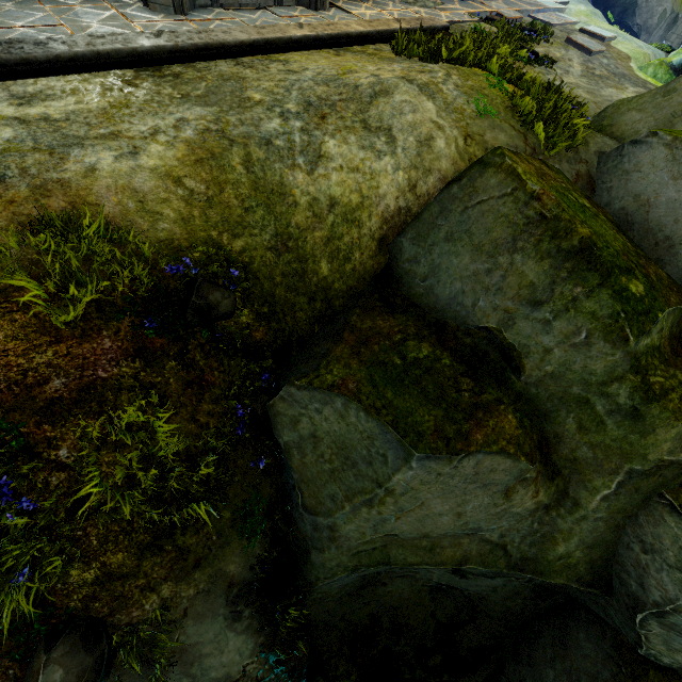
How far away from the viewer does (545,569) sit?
4.61 m

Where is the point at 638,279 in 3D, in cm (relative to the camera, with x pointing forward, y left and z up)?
(384, -336, 69)

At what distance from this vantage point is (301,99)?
5.54 meters

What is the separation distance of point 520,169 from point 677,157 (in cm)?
288

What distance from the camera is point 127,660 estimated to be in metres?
3.39

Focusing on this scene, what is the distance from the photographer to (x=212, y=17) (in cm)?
711

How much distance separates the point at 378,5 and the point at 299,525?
12981mm

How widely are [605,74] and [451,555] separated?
1396 centimetres

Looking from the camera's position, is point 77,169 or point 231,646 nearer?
point 77,169

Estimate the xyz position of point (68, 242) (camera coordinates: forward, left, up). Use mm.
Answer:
(3477, 2776, 1005)

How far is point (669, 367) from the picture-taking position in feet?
12.9

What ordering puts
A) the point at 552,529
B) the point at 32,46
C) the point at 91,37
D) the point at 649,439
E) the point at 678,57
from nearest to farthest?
the point at 649,439, the point at 552,529, the point at 32,46, the point at 91,37, the point at 678,57

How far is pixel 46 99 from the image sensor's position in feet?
15.4

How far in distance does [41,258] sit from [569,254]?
5.47 m

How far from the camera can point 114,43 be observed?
5402 mm

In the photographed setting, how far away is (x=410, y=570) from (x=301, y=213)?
649cm

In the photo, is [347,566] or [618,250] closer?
[618,250]

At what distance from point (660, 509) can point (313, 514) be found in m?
4.19

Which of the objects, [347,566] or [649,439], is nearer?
[649,439]

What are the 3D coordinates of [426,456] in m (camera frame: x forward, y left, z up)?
(3.66, -0.92, -1.24)

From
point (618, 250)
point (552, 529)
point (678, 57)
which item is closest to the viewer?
point (618, 250)

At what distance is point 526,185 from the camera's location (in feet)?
13.3

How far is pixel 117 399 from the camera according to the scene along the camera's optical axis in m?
3.48
